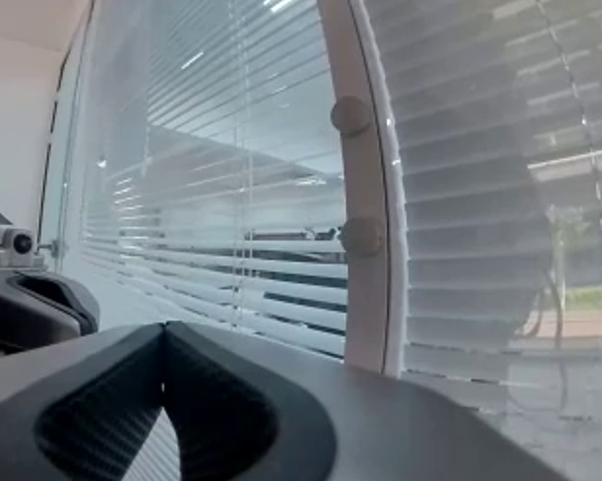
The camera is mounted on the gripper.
Length of the straight line joining the surface at [24, 20] and the surface at [298, 202]? (Unit: inches)
Answer:
95.6 inches
Length of the straight line joining the surface at [149, 253] and the surface at [305, 190]? (Unit: inches)
Answer:
13.8 inches
Length of the straight line joining the surface at [262, 2] and the surface at [182, 61]? (Unit: inches)
Answer:
8.3 inches
Next: depth of the surface at [182, 61] minus depth of the surface at [305, 190]. (Unit: inches)
Answer:
5.8 inches
In this photo, does the surface at [149, 253] lie less than 40 inches from the point the shot was taken from? Return a boolean.
Answer:
True
